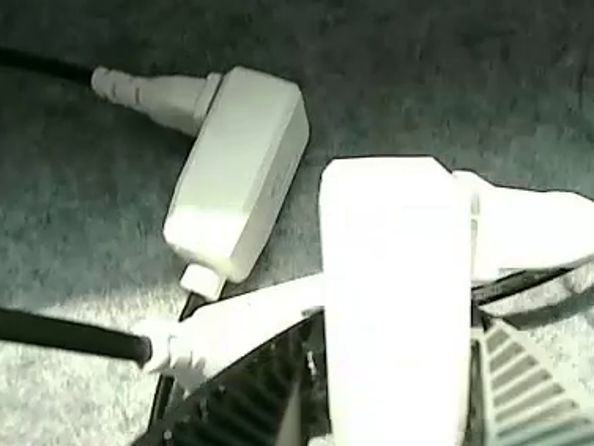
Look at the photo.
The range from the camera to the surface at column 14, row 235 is 8.5 inches.
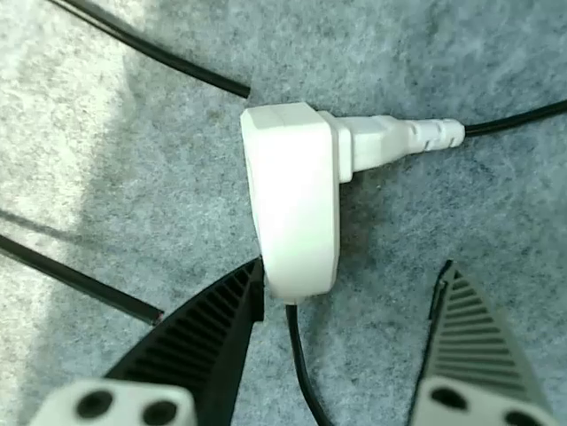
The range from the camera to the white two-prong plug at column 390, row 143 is 4.3 inches.
